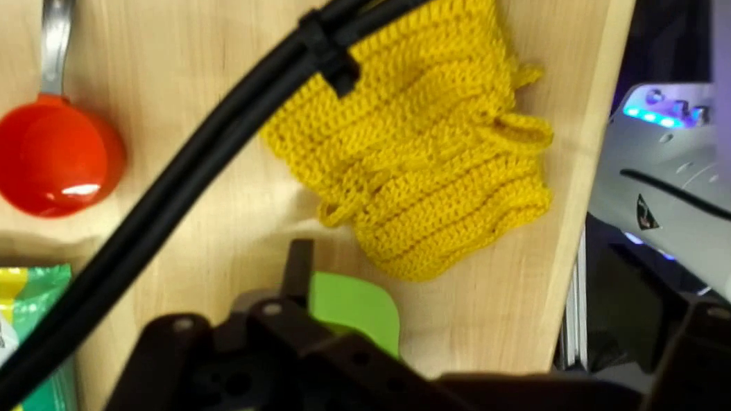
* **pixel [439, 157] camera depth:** 34 cm
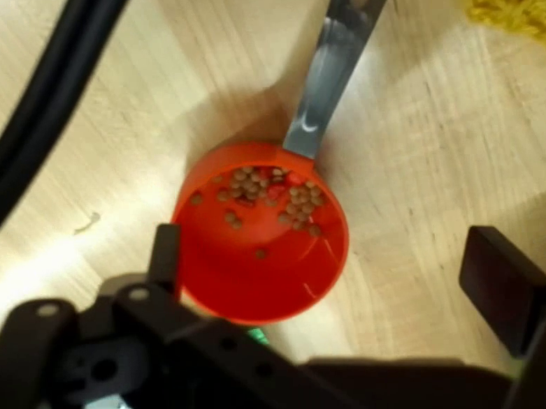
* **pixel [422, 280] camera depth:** 27 cm
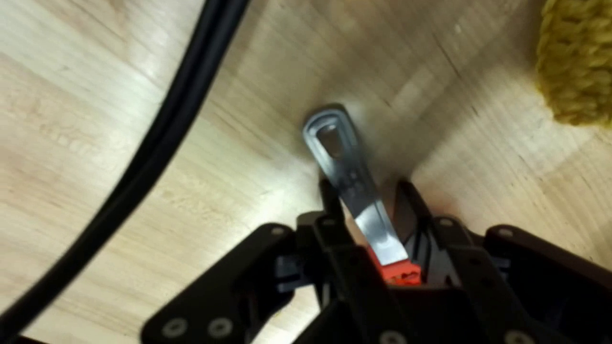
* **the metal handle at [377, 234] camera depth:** 17 cm
